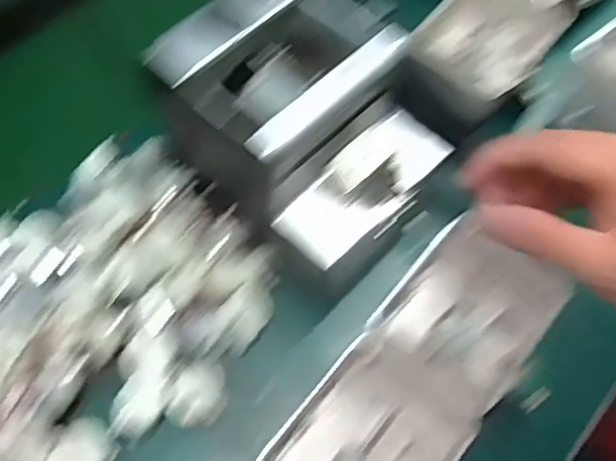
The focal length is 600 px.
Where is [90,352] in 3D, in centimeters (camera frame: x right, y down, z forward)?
(-15.5, 8.8, 41.6)

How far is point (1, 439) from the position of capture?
348 mm

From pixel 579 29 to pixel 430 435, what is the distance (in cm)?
52.3

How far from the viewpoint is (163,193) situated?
473mm

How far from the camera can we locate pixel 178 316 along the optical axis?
431mm

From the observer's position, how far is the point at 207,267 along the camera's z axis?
43.5cm

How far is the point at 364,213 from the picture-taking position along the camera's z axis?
1.388 ft

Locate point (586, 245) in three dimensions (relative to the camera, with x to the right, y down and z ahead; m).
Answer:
(0.129, 0.008, 0.291)

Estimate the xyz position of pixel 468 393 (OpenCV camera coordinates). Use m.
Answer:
(0.112, 0.117, 0.433)

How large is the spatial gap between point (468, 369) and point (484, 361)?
0.047 feet

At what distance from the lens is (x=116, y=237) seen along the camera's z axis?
0.439 m

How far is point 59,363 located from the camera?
1.311ft

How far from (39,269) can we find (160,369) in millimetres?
112

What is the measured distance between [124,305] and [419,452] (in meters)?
0.233

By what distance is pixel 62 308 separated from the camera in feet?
1.332

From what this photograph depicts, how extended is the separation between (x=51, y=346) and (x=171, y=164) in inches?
6.68

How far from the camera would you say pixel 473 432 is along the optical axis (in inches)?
15.55

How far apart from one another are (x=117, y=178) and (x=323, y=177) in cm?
17.6
